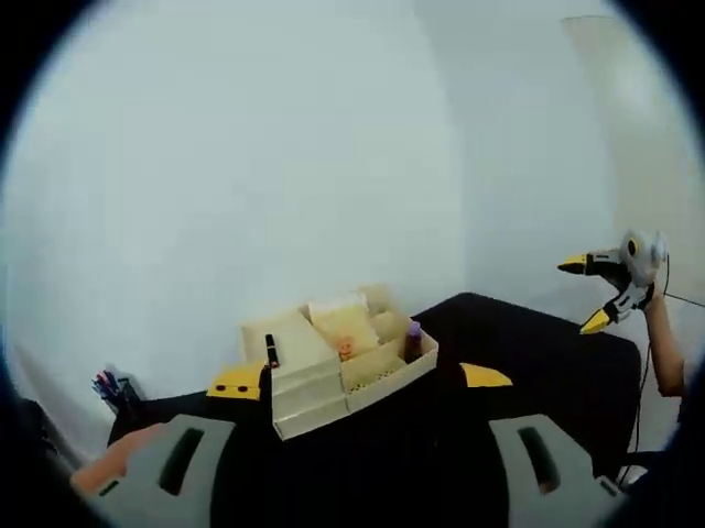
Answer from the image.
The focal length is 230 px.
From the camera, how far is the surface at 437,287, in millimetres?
about 719 mm
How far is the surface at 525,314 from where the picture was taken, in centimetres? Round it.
about 55 cm
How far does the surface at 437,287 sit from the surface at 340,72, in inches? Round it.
about 27 in
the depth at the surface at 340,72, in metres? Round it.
about 0.44 m
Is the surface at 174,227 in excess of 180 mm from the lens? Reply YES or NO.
YES
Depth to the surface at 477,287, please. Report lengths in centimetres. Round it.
about 76 cm
